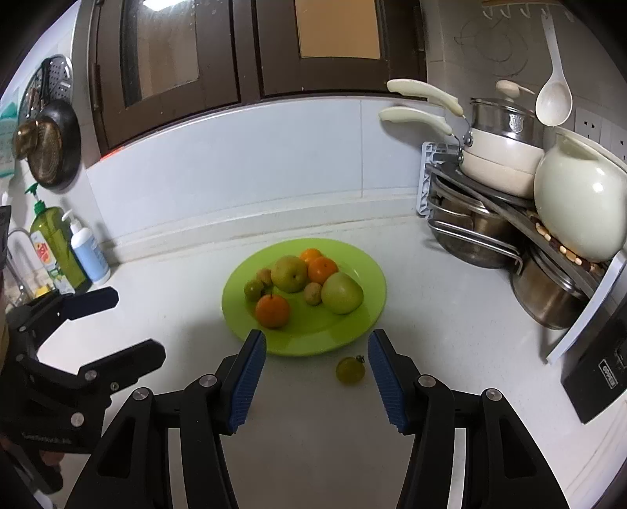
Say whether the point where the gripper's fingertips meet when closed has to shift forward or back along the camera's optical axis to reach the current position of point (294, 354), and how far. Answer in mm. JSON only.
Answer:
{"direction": "forward", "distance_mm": 111}

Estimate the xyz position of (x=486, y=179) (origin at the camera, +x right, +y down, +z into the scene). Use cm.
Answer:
(25.5, -13.5, 28.0)

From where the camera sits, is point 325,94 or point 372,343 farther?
point 325,94

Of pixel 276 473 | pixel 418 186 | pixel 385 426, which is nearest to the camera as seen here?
pixel 276 473

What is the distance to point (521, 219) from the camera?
0.736ft

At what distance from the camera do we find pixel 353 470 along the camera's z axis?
0.15 metres

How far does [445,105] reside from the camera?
28.2 centimetres

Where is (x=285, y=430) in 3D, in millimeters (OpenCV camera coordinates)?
(-30, 153, 191)

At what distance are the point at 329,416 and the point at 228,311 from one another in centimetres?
17.9

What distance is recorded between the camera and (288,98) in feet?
1.25

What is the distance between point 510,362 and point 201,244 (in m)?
0.57

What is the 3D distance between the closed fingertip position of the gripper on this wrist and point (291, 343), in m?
0.14

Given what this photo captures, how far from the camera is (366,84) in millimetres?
382

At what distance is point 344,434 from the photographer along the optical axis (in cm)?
18.5

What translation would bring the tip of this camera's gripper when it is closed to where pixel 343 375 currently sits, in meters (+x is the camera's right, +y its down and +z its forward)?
(0.025, 0.067, 0.090)

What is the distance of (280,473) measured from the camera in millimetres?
156

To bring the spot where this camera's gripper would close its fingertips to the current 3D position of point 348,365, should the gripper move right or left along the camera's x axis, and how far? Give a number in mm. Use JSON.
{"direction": "right", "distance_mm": 29}

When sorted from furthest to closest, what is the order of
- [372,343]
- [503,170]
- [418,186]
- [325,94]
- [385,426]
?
[418,186]
[325,94]
[503,170]
[385,426]
[372,343]

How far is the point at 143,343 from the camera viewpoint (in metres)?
0.10

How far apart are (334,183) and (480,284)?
12.74 inches

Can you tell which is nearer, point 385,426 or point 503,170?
point 385,426

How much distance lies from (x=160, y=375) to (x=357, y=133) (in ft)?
1.63

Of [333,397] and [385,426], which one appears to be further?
[333,397]

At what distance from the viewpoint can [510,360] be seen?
0.690 feet

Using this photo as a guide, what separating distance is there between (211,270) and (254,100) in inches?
13.39

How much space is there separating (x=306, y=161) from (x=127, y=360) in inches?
16.33

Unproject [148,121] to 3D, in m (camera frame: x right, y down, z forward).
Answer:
(-0.358, -0.314, 0.346)
